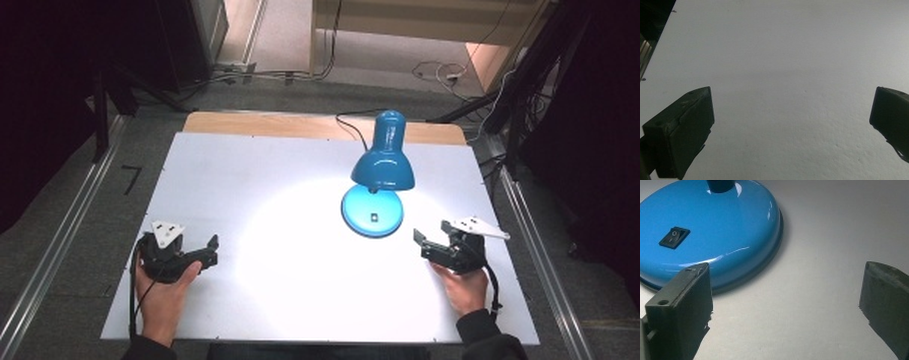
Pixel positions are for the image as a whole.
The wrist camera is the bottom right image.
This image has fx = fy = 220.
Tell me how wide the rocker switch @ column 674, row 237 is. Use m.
0.020

